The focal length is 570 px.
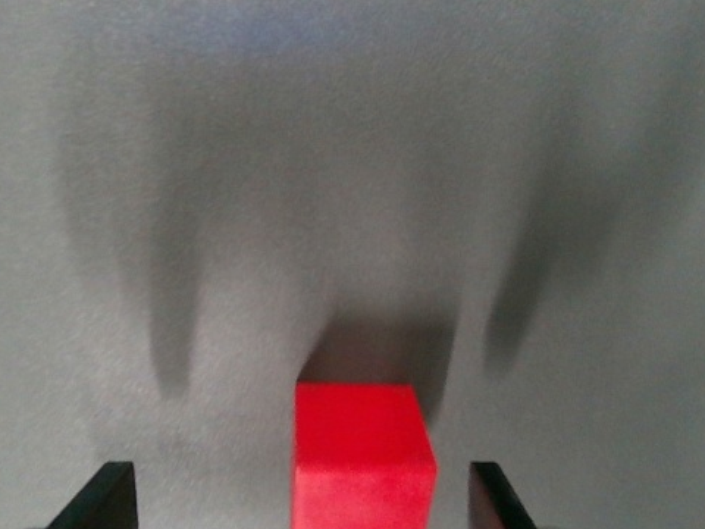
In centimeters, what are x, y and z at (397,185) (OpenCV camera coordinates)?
(1.1, -1.9, 13.8)

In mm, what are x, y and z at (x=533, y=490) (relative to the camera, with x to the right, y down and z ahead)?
(58, 72, 180)

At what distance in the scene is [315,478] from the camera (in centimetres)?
13.0

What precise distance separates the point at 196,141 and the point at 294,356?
6.2cm

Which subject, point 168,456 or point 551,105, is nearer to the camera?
point 551,105

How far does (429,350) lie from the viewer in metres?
0.16

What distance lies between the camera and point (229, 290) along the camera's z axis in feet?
0.47

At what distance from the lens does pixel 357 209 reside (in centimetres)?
13.9

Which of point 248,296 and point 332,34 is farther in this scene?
point 248,296

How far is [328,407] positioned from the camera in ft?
0.49

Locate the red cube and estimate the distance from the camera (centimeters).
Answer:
(360, 475), 13.1 centimeters

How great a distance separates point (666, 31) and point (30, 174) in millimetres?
148

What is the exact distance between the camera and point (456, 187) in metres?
0.14

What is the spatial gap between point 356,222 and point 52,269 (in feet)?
0.25

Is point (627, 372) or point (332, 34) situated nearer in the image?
point (332, 34)

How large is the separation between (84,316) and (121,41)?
6.8 centimetres

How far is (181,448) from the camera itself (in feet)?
0.53

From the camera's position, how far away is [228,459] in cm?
16.4
